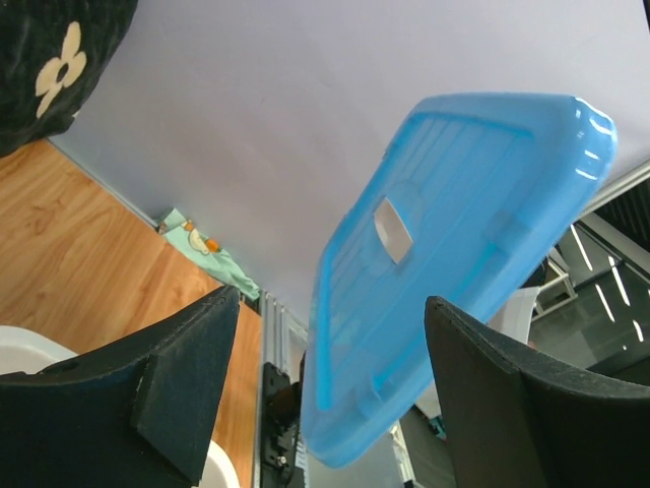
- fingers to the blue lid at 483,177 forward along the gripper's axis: 9 cm
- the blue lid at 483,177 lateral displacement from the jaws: 8 cm right
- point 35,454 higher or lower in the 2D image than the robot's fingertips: lower
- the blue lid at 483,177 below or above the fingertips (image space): above
